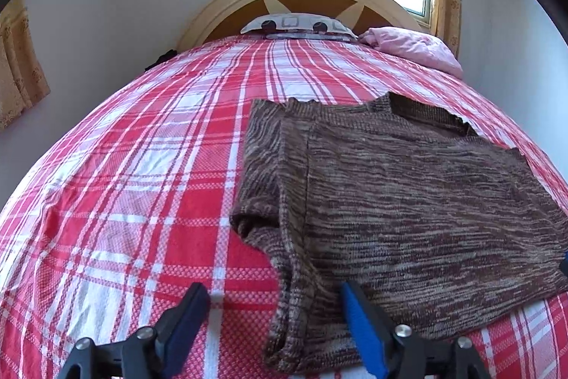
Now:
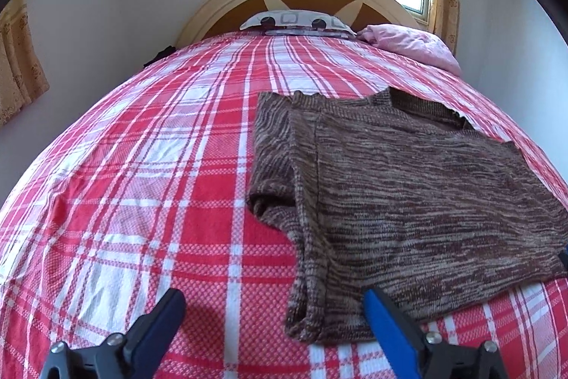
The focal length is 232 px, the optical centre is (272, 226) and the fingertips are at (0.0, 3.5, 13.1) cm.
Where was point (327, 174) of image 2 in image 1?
[317, 190]
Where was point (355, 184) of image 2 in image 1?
[348, 201]
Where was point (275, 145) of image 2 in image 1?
[264, 159]
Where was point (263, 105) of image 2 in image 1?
[255, 114]
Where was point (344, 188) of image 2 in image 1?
[335, 206]
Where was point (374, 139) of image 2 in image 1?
[372, 149]
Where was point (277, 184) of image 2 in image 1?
[262, 203]
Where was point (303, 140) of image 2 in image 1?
[293, 153]
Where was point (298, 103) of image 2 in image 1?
[291, 111]
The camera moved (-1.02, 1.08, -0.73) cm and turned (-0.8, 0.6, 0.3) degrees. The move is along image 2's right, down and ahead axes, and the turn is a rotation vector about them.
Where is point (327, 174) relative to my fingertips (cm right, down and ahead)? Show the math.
Same point in image 1: (317, 190)
Lens distortion: too large to triangulate
Depth ≈ 15.7 cm
Right of the camera ≈ 3.9 cm
Down from the camera ≈ -3.7 cm
Offset = (right, down, depth) − fingertips = (3.9, -3.7, 15.7) − (0.0, 3.5, 13.1) = (3.9, -7.2, 2.6) cm
If I closed now, would that point be between the fingertips? no
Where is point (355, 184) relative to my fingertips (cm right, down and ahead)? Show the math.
Same point in image 1: (348, 201)
Lens distortion: too large to triangulate
Depth ≈ 15.6 cm
Right of the camera ≈ 5.9 cm
Down from the camera ≈ -3.0 cm
Offset = (right, down, depth) − fingertips = (5.9, -3.0, 15.6) − (0.0, 3.5, 13.1) = (5.9, -6.5, 2.5) cm
If I closed now, would that point be between the fingertips? no
